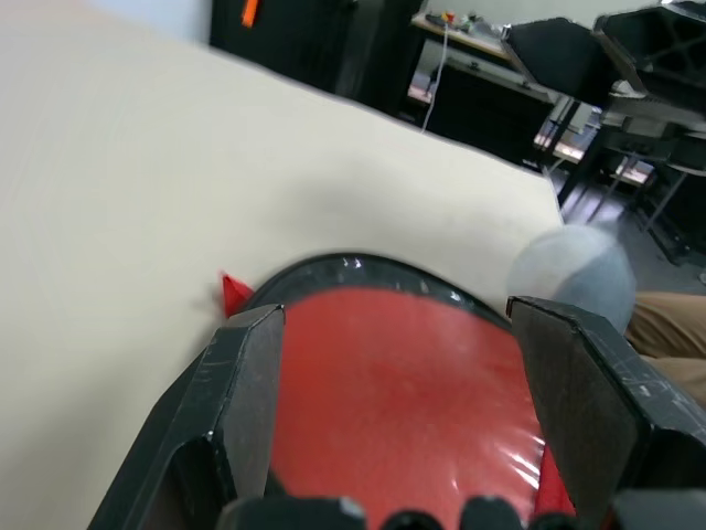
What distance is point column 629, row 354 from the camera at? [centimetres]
7.1cm

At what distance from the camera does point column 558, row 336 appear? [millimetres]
83mm

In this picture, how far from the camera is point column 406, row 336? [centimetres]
24.2cm

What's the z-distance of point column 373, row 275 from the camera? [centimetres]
27.4cm

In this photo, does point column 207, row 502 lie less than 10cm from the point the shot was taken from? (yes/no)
yes

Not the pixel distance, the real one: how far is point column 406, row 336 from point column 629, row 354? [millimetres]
174mm

